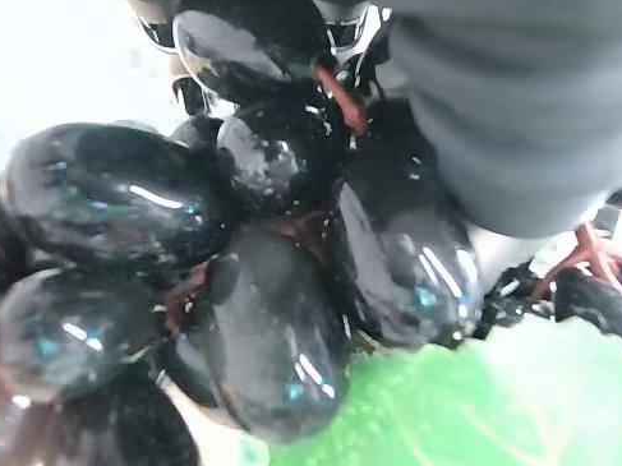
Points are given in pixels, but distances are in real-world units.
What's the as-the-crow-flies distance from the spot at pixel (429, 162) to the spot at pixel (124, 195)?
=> 5.1cm
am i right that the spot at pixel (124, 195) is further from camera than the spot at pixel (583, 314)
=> No
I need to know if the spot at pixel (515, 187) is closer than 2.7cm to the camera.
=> No
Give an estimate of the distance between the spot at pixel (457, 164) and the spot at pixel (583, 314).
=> 5.1cm
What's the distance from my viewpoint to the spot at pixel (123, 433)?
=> 6.4cm
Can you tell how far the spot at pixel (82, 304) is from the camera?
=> 6.2cm
